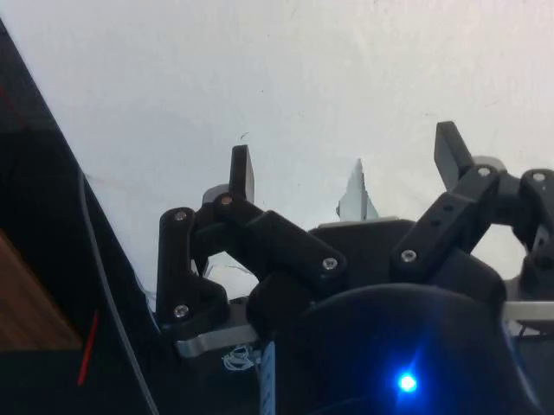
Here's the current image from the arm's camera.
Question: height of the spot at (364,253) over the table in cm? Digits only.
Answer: 42.4

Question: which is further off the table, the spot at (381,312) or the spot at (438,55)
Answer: spot at (381,312)

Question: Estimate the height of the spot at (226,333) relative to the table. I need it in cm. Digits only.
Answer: 44.0

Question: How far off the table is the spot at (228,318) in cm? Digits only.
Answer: 43.5

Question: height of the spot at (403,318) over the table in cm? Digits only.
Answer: 45.4

